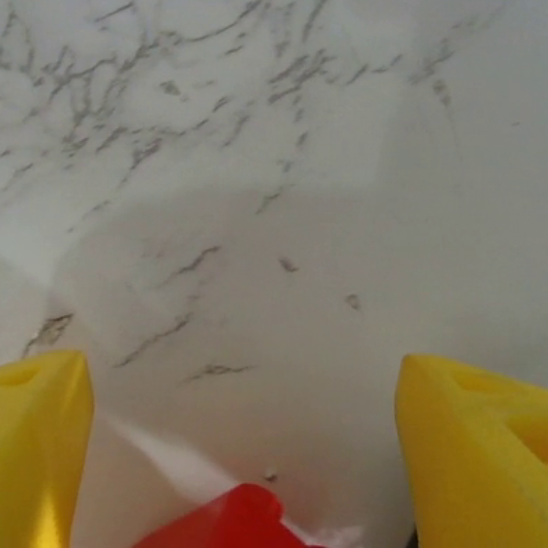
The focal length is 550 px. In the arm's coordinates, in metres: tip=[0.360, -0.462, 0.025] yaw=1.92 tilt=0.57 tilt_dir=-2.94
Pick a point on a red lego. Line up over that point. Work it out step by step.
Red lego: pixel (243, 519)
Spot straight below the gripper: (240, 368)
Gap right in the picture ≈ -0.001 m
Gap up in the picture ≈ -0.023 m
Picture right, in the arm's axes = (cos(yaw), sin(yaw)) = (cos(1.92), sin(1.92)) = (-0.342, 0.940)
Picture up, in the arm's axes = (-sin(yaw), cos(yaw)) = (-0.940, -0.342)
Move = gap right × picture right + gap up × picture up = -0.001 × (-0.342, 0.940) + (-0.023) × (-0.940, -0.342) = (0.022, 0.007) m
Target = tip + move = (0.360, -0.462) + (0.022, 0.007) = (0.382, -0.455) m
Distance to move = √(0.022² + 0.007²) = 0.023 m
Lined up to begin with (within 0.02 m)? 0.023 ≥ 0.02, so no
